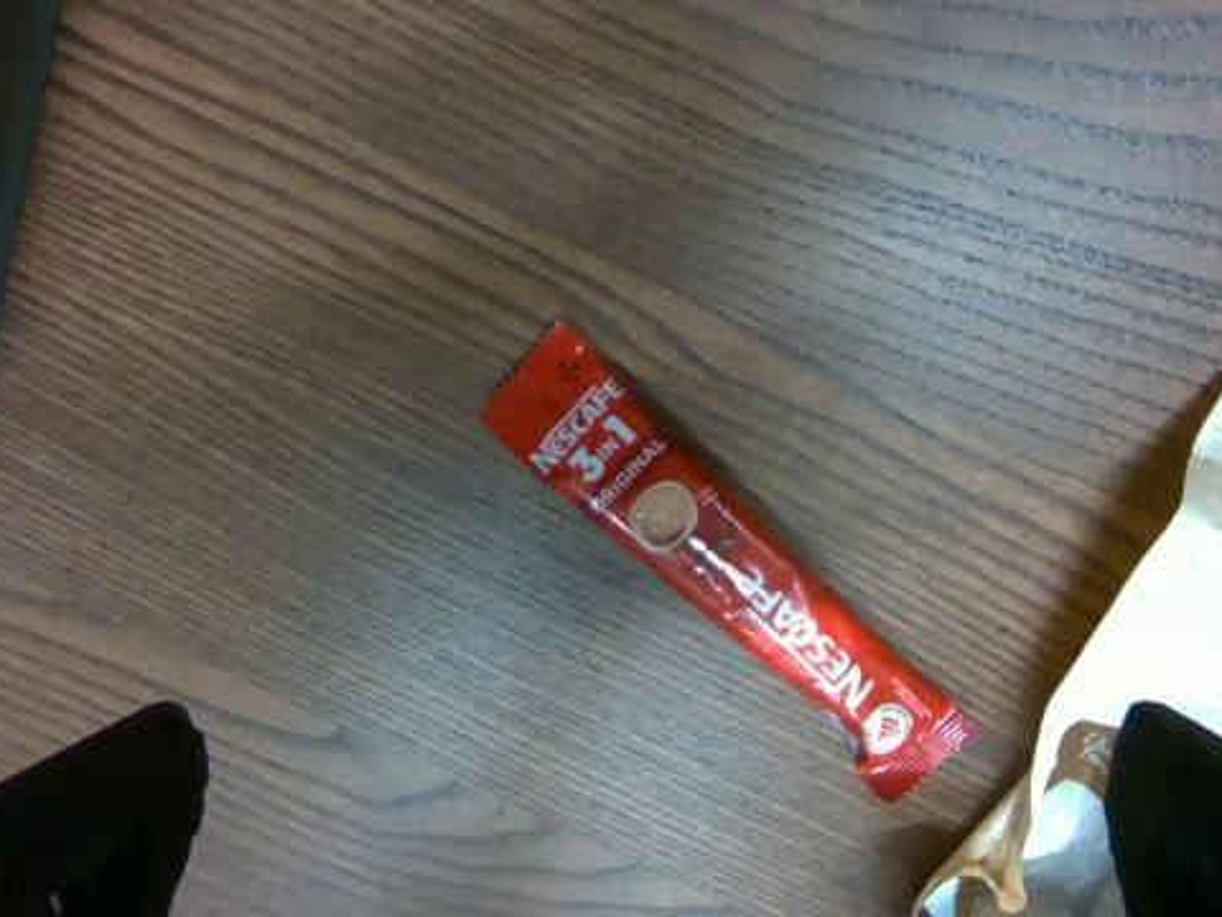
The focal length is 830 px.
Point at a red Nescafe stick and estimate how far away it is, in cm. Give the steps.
Location: (566, 416)
Edges: (518, 366), (928, 770)
Span in pixels = √((928 - 518)² + (770 - 366)²) = 576 px
Real span ≈ 15.5 cm
Distance = focal length · real span / span in pixels = 830 · 15.5 / 576 = 22.3 cm
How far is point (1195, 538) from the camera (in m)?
0.185
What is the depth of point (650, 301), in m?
0.207
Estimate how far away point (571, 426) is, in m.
0.208
